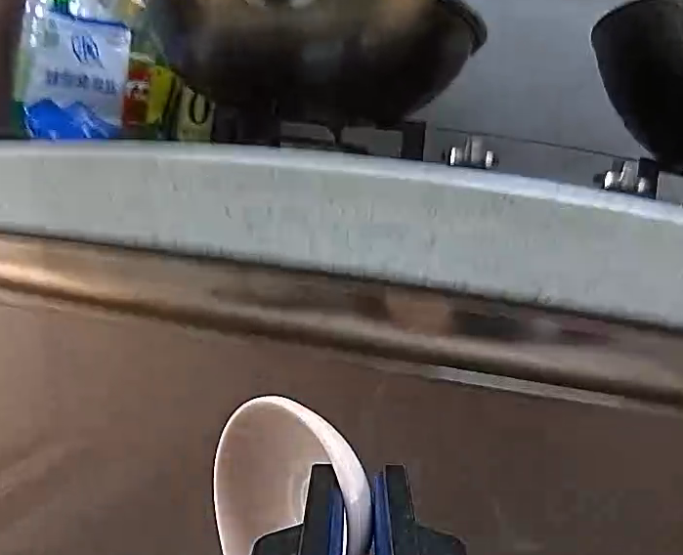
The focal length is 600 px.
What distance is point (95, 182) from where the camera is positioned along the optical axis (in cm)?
27.3

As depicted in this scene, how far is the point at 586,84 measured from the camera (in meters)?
0.742

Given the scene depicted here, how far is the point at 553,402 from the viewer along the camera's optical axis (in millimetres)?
238

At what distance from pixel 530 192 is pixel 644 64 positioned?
0.978ft

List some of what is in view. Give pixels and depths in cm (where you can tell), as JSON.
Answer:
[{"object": "steel wok", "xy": [315, 43], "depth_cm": 45.3}, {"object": "blue-white bag", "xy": [75, 72], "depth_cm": 55.0}, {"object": "white ceramic spoon", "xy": [266, 473]}]

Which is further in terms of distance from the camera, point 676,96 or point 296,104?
point 296,104

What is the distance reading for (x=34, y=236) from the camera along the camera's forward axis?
29.2 centimetres

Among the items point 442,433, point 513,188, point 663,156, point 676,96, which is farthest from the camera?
point 663,156

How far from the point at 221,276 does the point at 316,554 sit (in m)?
0.188

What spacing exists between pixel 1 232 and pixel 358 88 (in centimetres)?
31.4

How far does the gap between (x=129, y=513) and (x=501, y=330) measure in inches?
8.77

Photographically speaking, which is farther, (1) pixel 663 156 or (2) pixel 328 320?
(1) pixel 663 156

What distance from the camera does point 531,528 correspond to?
0.811 ft

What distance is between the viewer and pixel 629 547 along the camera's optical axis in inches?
9.31

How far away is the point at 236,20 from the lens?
0.446m

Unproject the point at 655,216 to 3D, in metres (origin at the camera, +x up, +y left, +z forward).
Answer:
(0.026, -0.122, 0.212)

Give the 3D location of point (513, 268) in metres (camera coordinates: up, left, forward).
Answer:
(0.004, -0.067, 0.229)

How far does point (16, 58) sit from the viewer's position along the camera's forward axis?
46.5cm
